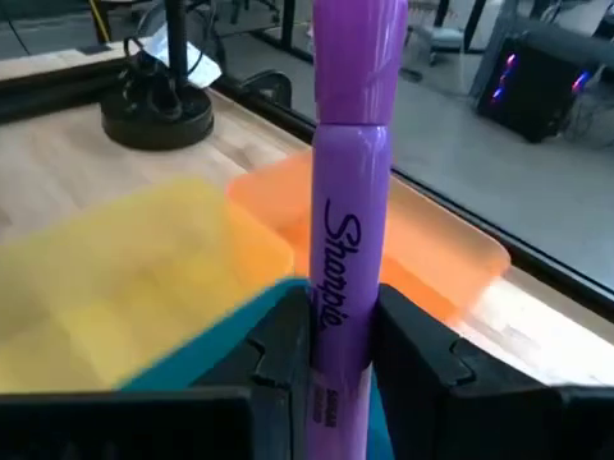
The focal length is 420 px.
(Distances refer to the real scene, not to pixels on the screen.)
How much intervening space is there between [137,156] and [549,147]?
264.4cm

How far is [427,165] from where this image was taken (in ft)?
7.165

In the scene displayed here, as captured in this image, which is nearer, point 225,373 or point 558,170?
point 225,373

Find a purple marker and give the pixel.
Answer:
(346,205)

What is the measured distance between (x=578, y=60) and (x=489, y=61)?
0.535m

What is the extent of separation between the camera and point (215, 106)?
1.811ft

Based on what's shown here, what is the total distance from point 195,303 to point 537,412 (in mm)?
289

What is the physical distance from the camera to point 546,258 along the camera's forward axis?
0.373 metres

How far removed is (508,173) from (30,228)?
2289 mm

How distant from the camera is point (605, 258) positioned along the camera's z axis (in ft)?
5.765

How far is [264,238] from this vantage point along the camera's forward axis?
0.295 metres

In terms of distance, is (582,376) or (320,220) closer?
(320,220)

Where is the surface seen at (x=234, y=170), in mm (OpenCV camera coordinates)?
(-78, -64, 446)

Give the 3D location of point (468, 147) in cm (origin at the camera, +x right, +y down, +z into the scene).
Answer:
(92.2, -47.1, 238.7)

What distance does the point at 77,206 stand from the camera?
372 mm

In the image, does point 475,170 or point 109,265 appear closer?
point 109,265

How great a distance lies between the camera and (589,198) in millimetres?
2105

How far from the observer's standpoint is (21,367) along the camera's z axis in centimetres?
25.2
